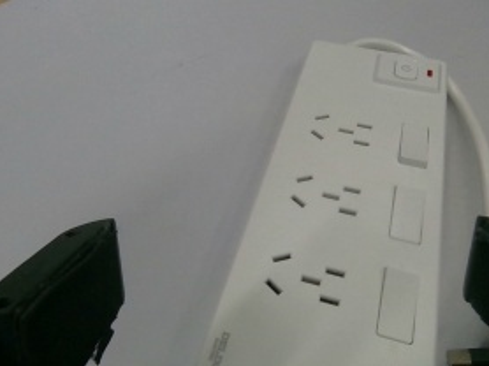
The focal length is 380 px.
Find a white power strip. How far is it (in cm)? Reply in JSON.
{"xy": [319, 345], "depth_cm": 14.5}
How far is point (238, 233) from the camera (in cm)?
19.9
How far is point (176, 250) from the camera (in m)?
0.194
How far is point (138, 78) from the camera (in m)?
0.267
